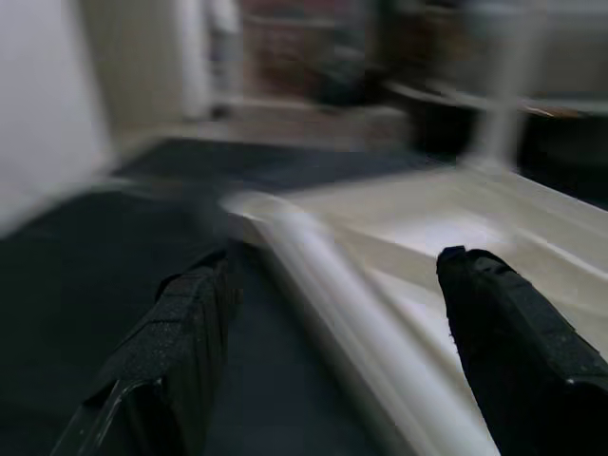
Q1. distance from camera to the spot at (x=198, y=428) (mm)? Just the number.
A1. 70

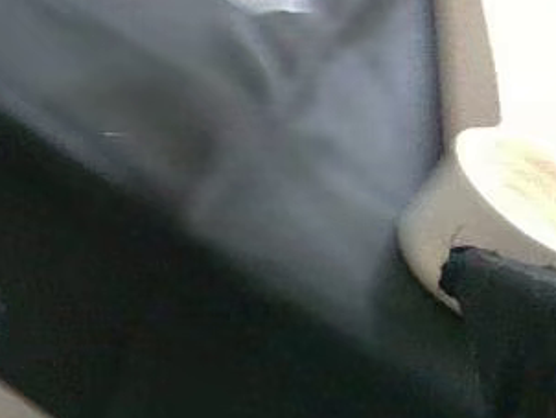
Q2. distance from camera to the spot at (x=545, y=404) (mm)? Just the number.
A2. 84

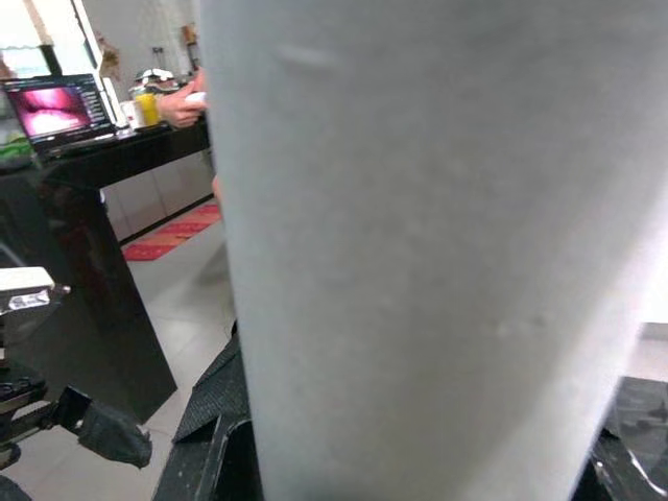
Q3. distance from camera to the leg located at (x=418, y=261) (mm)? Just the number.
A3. 48

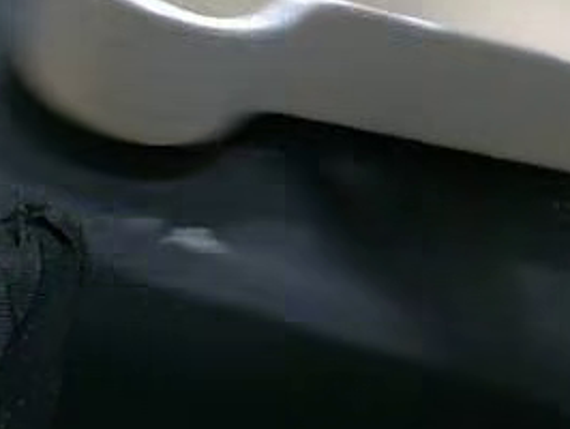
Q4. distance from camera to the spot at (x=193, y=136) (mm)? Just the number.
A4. 175

